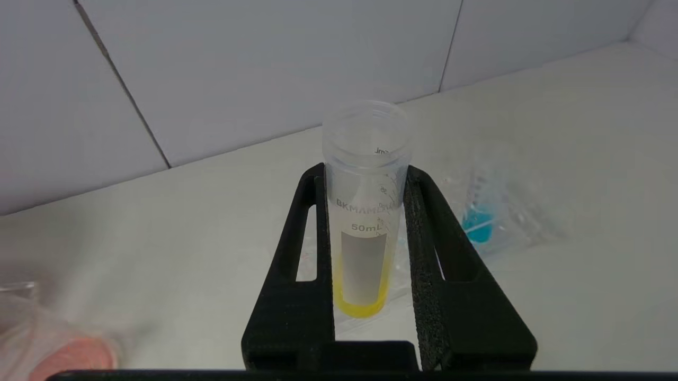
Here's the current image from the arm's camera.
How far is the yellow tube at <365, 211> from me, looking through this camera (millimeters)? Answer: The depth is 119 millimeters.
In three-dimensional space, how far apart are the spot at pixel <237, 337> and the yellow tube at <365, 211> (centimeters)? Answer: Close to 24.5 centimeters.
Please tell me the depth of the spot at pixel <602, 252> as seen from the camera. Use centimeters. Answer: I'd say 35.4 centimeters.
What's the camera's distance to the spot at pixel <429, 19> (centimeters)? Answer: I'd say 43.2 centimeters.
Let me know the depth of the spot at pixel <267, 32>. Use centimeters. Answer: Approximately 36.1 centimeters.
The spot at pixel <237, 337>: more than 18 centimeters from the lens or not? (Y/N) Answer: Y.
